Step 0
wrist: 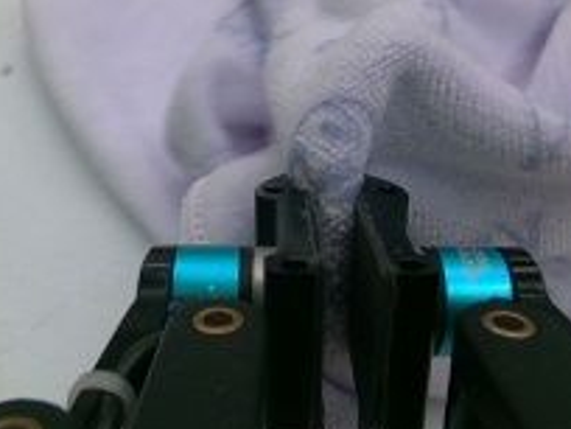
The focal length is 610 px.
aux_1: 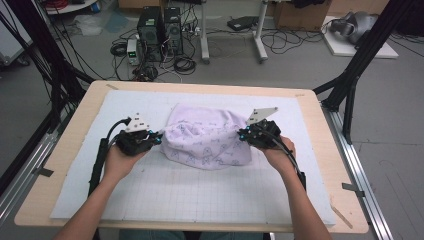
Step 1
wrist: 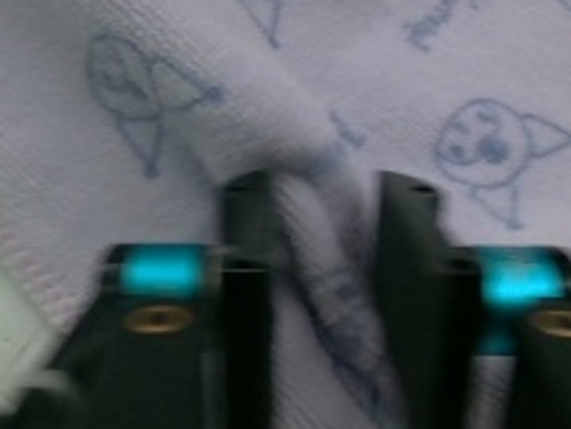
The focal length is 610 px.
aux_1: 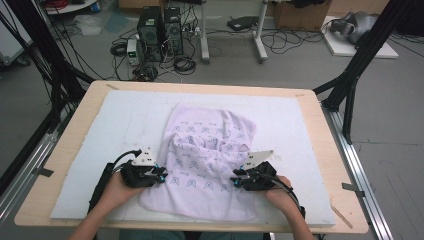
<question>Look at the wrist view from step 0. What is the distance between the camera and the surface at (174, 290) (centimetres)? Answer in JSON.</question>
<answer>{"estimate_cm": 8.5}</answer>
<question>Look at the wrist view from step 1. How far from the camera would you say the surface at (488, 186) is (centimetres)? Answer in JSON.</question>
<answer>{"estimate_cm": 11.6}</answer>
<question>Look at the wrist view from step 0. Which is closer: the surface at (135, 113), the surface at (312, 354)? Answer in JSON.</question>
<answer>{"estimate": "surface at (312, 354)"}</answer>
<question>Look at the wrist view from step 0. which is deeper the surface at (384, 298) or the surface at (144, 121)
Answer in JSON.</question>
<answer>{"estimate": "surface at (144, 121)"}</answer>
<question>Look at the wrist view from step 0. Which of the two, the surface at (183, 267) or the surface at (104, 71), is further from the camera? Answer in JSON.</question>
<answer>{"estimate": "surface at (104, 71)"}</answer>
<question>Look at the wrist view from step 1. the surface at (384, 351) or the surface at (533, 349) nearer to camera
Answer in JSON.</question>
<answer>{"estimate": "surface at (533, 349)"}</answer>
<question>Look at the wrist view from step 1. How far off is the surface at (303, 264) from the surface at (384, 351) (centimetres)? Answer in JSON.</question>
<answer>{"estimate_cm": 1.8}</answer>
